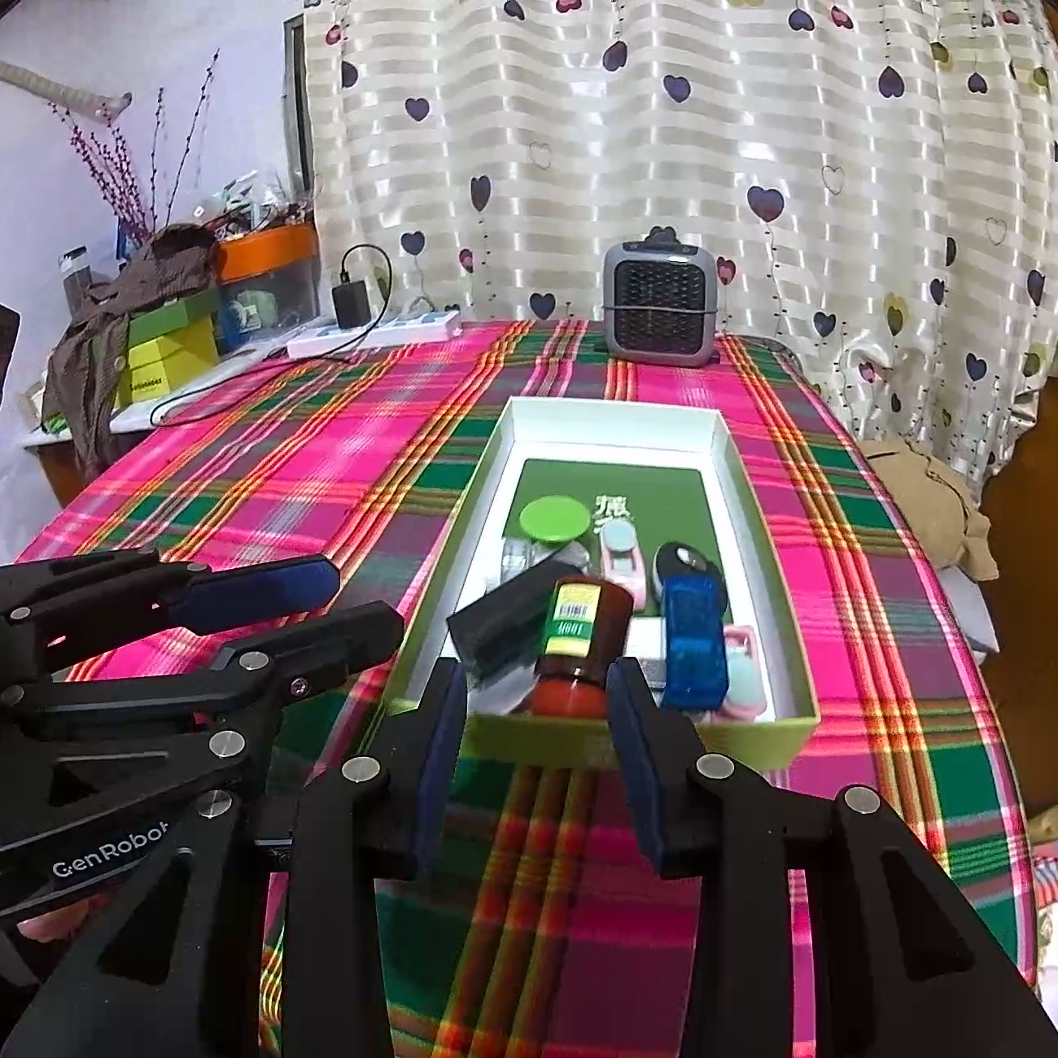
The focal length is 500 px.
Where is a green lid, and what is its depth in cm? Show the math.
Location: (555, 519)
Opposite edges: (518, 519), (589, 519)
Size in the image = 589 − 518 = 71 px
True size ≈ 3.3 cm
Depth = focal length × true size ÷ size in the image = 500 × 3.3 ÷ 71 = 23.2 cm
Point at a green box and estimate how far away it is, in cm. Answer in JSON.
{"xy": [536, 427], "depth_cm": 34.4}
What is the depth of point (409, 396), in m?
0.458
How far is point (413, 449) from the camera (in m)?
0.367
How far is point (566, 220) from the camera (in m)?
0.688
